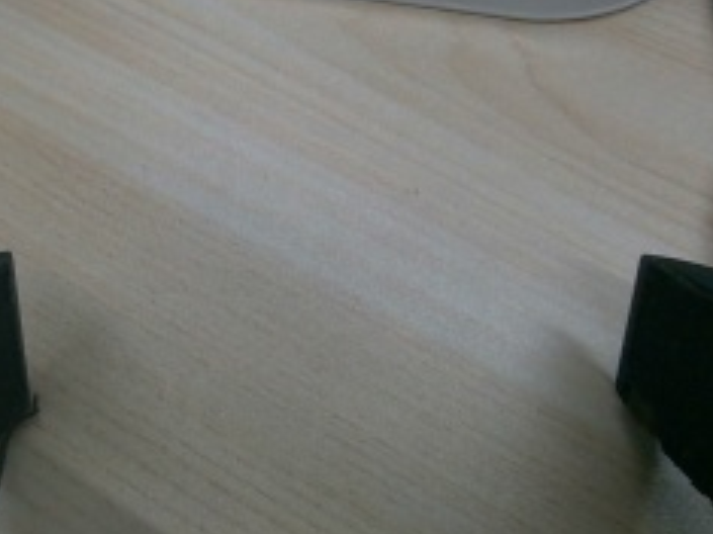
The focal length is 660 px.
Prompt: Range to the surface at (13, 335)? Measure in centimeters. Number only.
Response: 7.6

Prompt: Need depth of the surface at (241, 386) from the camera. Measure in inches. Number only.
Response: 3.9

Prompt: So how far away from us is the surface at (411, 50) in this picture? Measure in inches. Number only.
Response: 5.2

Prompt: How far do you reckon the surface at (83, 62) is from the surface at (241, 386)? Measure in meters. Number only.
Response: 0.072

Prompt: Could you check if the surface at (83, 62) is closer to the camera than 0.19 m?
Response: Yep

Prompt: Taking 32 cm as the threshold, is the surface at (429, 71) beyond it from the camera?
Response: Nope

